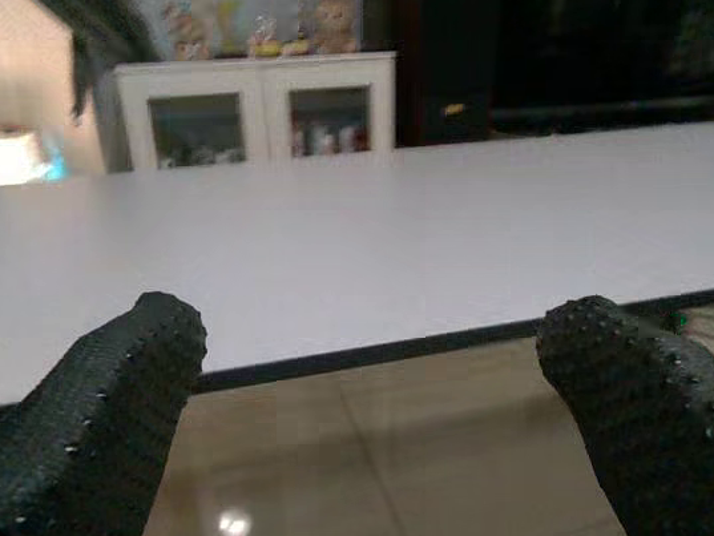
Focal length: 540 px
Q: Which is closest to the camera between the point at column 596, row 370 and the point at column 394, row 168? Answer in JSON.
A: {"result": "point at column 596, row 370"}
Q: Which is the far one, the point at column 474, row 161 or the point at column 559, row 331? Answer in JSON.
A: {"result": "point at column 474, row 161"}
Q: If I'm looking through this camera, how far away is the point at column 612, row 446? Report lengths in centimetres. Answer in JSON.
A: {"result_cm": 8.5}
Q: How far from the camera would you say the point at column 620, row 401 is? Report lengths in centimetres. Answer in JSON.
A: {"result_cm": 8.4}
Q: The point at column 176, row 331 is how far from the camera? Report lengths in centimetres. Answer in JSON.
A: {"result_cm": 9.1}
